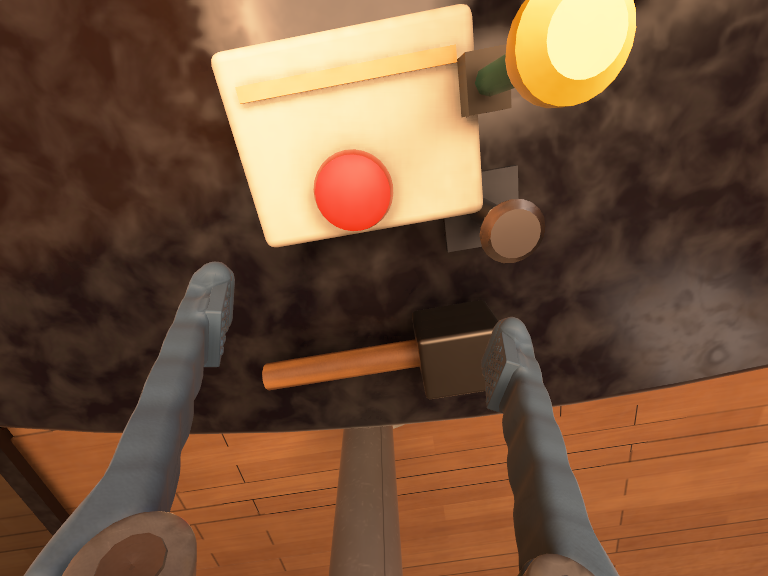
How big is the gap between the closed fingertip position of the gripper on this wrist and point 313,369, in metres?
0.204

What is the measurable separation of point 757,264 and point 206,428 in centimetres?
64.5

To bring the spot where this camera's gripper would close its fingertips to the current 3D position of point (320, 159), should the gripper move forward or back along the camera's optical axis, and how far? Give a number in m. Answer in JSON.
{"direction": "forward", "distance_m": 0.086}

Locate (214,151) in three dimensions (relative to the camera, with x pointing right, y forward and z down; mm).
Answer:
(-150, 313, -121)

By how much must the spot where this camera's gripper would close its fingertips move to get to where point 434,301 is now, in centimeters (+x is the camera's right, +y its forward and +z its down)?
(6.3, 20.2, -0.1)

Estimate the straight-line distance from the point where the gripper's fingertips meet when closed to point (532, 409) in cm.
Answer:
8.5

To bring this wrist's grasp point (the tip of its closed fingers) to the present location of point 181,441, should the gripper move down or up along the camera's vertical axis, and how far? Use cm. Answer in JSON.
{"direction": "down", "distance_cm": 2.7}

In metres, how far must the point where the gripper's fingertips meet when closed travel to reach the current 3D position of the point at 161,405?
0.100

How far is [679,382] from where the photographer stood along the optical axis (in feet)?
1.412

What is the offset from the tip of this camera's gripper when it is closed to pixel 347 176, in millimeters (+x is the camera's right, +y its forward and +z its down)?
(-16, 71, -93)

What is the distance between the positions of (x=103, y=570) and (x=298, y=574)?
7.654ft

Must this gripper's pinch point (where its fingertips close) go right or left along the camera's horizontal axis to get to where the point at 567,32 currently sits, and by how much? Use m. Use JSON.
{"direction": "right", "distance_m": 0.072}

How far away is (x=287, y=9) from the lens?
275mm

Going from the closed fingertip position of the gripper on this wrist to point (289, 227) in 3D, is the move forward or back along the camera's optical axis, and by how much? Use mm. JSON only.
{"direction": "forward", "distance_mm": 106}

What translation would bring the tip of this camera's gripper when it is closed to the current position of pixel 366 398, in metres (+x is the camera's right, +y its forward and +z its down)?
(-0.012, 0.250, 0.118)

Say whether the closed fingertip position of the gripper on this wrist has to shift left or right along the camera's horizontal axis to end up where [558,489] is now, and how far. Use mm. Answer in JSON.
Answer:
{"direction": "right", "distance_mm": 53}

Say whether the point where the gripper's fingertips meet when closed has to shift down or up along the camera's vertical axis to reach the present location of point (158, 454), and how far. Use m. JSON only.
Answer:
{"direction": "down", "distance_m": 0.021}

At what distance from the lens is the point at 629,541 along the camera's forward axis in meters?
1.811

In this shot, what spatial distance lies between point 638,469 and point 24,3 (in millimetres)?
2214

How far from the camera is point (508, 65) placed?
13.9 cm
